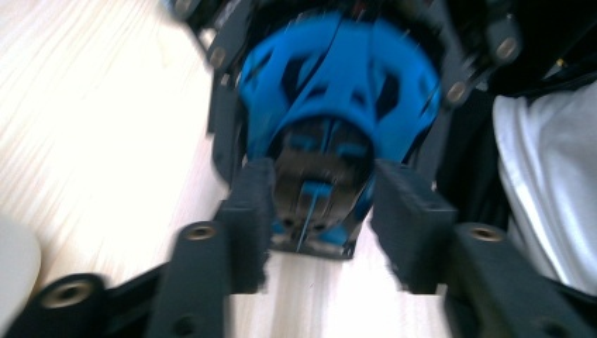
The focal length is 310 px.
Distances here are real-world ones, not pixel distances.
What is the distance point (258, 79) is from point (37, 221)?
200mm

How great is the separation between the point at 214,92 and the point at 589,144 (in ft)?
0.949

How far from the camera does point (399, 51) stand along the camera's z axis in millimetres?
106

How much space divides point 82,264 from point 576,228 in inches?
13.41

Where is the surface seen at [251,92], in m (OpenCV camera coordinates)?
(-0.017, -0.028, 0.113)

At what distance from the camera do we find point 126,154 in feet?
0.772

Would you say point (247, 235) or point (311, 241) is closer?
point (247, 235)

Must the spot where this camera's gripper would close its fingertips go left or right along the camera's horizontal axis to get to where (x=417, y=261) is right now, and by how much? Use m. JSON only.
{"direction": "right", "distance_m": 0.020}

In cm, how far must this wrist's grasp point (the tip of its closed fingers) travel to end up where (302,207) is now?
3.3

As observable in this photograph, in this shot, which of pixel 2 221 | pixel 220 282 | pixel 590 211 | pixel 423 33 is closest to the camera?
pixel 220 282

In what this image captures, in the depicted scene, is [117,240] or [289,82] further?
[117,240]

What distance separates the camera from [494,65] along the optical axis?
110 millimetres

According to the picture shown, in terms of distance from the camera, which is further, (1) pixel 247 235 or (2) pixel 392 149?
(2) pixel 392 149

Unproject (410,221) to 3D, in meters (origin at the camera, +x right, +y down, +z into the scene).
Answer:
(0.028, 0.013, 0.076)

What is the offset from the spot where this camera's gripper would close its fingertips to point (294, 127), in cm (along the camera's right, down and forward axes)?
(-1.1, -2.4, 0.6)

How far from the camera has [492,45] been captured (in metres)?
0.107

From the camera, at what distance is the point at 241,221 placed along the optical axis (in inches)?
2.84

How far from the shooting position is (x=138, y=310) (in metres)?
0.062

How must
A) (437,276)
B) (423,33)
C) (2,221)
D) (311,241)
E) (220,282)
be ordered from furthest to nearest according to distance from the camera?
(2,221) > (311,241) > (423,33) > (437,276) > (220,282)

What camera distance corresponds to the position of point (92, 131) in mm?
245

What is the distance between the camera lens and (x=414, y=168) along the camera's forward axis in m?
0.119

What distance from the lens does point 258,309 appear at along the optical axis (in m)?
0.184

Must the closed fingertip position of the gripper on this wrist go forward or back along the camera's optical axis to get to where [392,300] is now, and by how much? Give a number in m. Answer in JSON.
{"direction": "forward", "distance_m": 0.076}

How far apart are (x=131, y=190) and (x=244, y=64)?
158 millimetres

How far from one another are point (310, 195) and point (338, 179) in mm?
15

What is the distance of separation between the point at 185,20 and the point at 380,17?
0.228 feet

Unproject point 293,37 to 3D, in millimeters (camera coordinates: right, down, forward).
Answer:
(-2, -45, 104)
